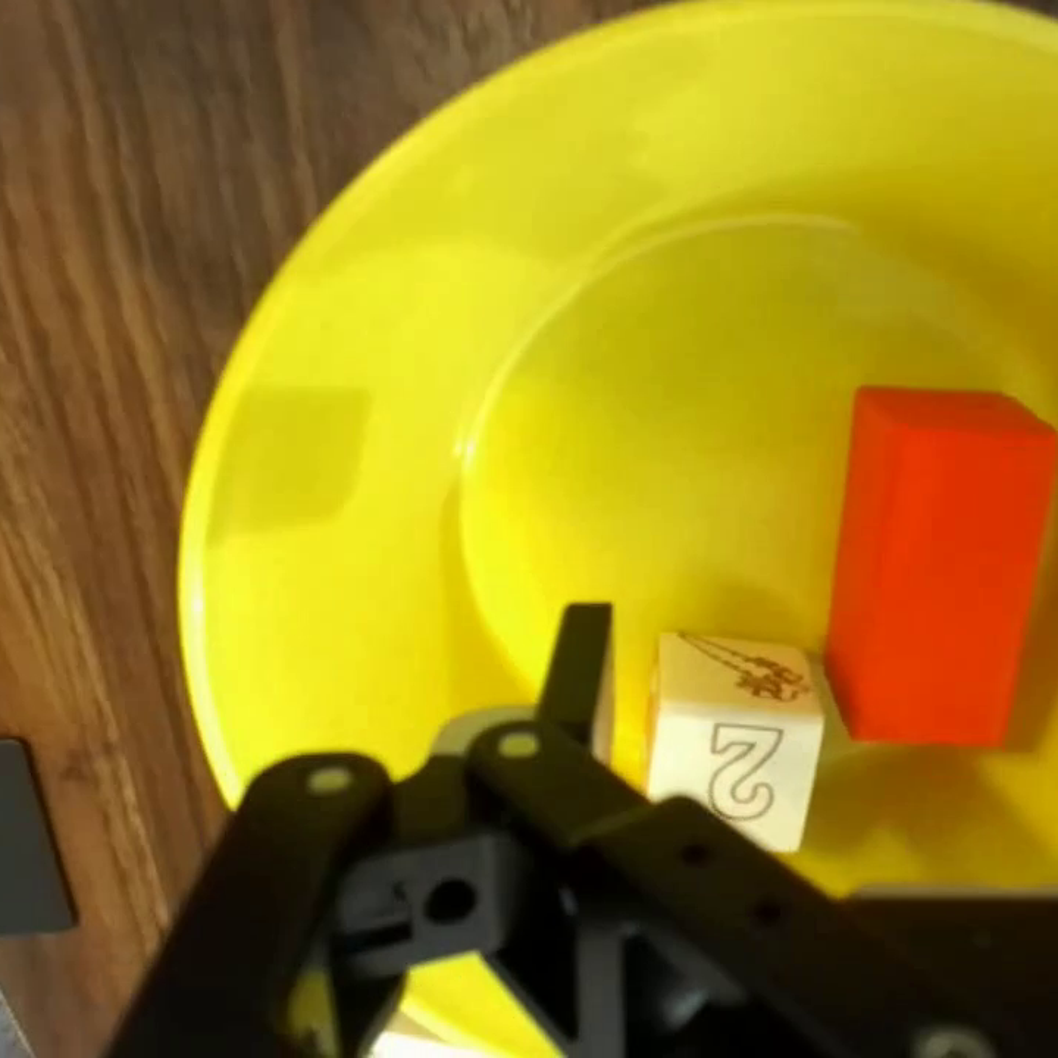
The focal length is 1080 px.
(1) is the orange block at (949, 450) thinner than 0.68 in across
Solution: No
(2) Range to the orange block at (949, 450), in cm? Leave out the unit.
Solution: 17.6
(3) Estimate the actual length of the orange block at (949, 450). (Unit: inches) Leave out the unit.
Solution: 2.5
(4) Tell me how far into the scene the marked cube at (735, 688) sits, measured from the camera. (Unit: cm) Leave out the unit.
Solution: 20.0
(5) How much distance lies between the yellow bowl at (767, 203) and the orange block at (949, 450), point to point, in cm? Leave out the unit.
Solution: 5.4
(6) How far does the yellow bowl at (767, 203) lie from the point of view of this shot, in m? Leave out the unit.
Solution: 0.188
